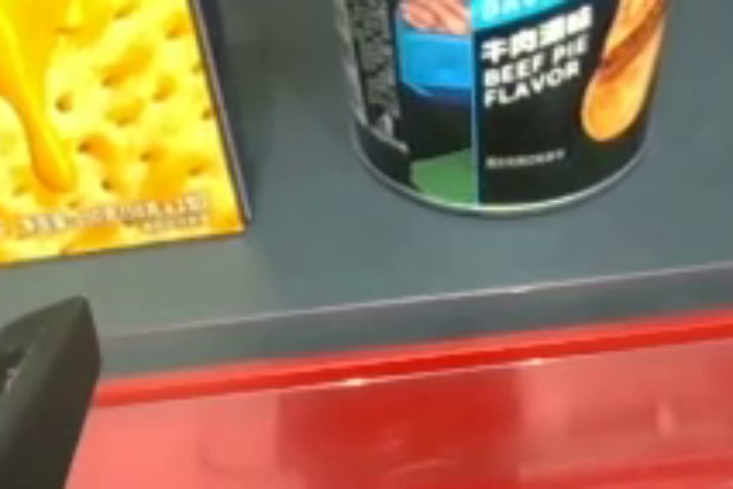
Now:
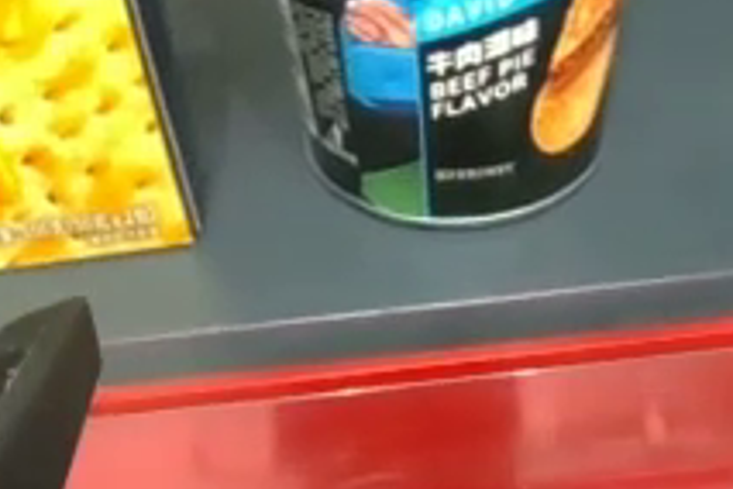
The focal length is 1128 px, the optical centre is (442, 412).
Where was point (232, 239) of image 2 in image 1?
[279, 227]
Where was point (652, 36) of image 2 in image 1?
[700, 24]
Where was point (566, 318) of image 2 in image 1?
[616, 304]
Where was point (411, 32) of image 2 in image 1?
[467, 20]
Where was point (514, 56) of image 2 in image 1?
[568, 44]
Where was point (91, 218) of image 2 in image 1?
[143, 206]
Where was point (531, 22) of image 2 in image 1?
[585, 9]
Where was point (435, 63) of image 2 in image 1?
[490, 50]
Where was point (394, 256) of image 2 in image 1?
[444, 243]
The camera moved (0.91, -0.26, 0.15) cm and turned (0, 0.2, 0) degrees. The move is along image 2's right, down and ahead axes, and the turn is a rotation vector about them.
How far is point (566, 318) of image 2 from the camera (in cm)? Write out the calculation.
Match in image 1: (616, 304)
Lens distortion: small
With the camera's turn undone = (616, 304) rotated by (0, -0.2, 0) degrees = (612, 304)
Disparity in x = 612 − 566 = 46 px
Pixels from centre = 612 − 442 = 170 px
Depth = (focal length × move right − pixels from centre × move ahead) ÷ disparity = (1128 × 0.91 − 170 × 0.15) ÷ 46 = (1026.48 − 25.5) ÷ 46 = 1000.98 ÷ 46 = 21.8 cm
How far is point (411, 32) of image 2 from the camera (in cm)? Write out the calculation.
Match in image 1: (467, 20)
Lens distortion: small
With the camera's turn undone = (467, 20) rotated by (0, -0.2, 0) degrees = (463, 20)
Disparity in x = 463 − 411 = 52 px
Pixels from centre = 463 − 442 = 21 px
Depth = (focal length × move right − pixels from centre × move ahead) ÷ disparity = (1128 × 0.91 − 21 × 0.15) ÷ 52 = (1026.48 − 3.15) ÷ 52 = 1023.33 ÷ 52 = 19.7 cm
